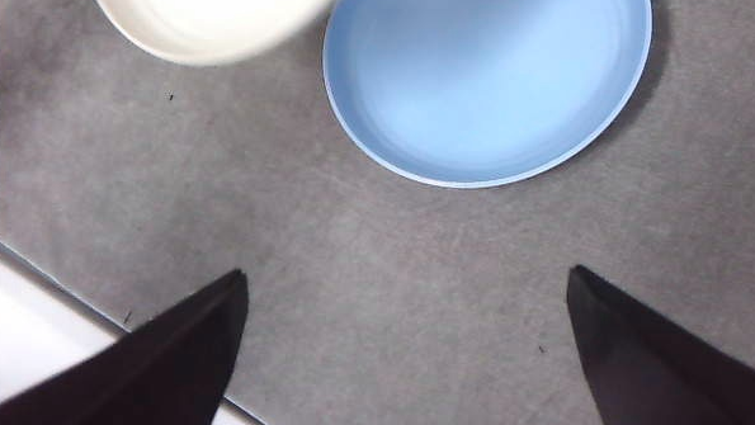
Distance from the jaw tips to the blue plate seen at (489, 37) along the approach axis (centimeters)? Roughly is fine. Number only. 27
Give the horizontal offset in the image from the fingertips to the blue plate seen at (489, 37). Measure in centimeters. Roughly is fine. 5 to the right
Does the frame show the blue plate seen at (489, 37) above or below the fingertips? above
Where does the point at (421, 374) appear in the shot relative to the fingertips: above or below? below
